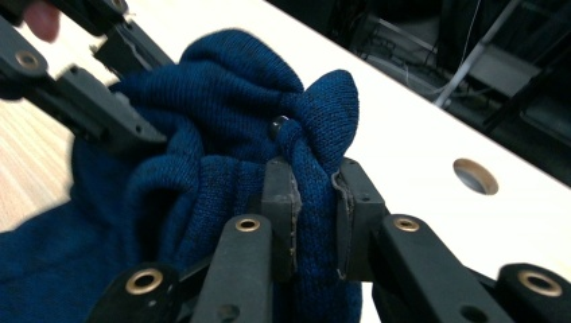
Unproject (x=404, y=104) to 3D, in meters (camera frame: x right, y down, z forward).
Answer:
(0.154, -0.073, 0.376)

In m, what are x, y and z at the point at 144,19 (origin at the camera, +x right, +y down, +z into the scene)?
(-0.182, -0.184, 0.377)

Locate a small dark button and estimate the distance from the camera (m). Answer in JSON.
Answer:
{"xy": [279, 123], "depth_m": 0.109}

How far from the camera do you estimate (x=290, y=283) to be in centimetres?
8.5

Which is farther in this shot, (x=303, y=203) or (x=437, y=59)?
(x=437, y=59)

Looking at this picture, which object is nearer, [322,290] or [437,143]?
[322,290]

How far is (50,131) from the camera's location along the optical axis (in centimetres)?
23.5

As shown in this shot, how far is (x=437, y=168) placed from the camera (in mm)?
306

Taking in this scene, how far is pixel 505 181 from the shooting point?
0.320 m

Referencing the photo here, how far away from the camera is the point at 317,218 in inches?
3.32

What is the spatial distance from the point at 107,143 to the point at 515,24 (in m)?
1.696

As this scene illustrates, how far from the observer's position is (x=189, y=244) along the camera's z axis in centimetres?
9.5

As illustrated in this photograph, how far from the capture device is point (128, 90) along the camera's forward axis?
0.125m

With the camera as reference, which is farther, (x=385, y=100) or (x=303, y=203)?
(x=385, y=100)

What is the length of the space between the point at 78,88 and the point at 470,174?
363 millimetres

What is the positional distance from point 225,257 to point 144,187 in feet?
0.172

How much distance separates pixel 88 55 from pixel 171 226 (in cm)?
30.1

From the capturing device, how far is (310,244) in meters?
0.084
